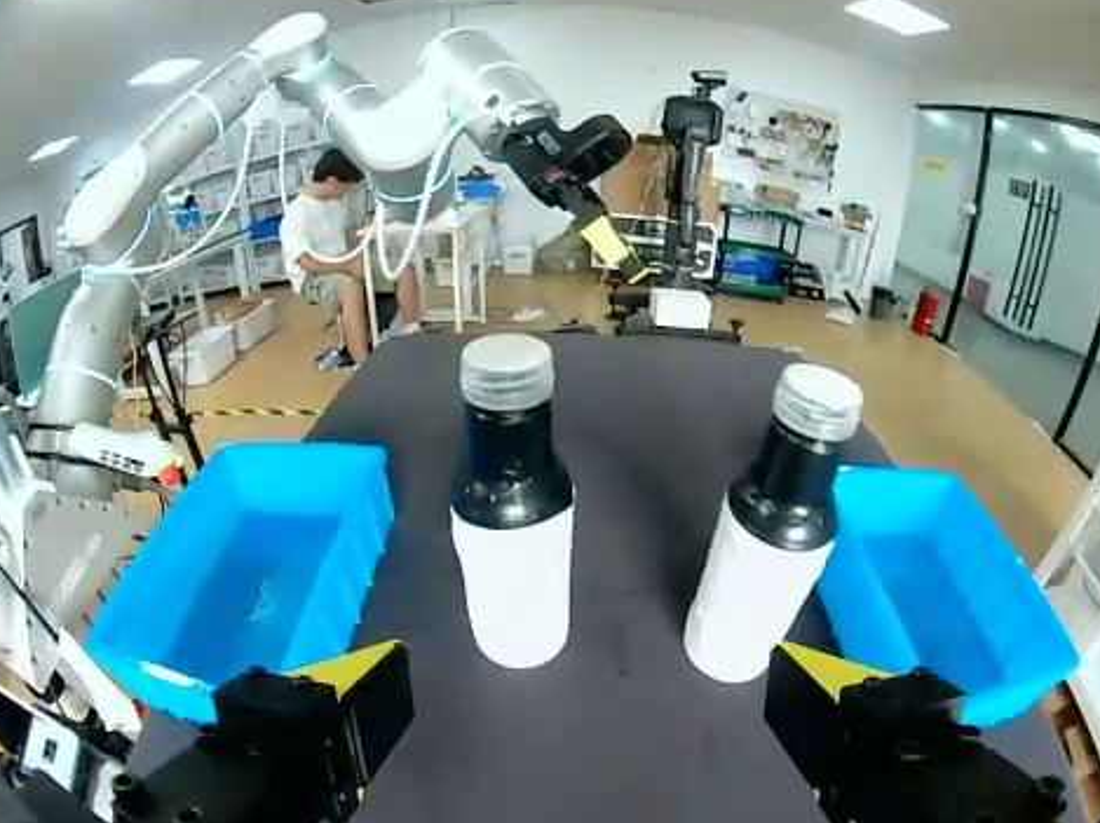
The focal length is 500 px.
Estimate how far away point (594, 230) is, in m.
0.38
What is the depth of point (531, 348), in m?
0.20
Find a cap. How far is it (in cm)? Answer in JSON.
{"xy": [505, 369], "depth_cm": 19.0}
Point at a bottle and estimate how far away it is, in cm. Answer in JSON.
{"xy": [775, 528], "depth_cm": 22.9}
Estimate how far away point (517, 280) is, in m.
3.56
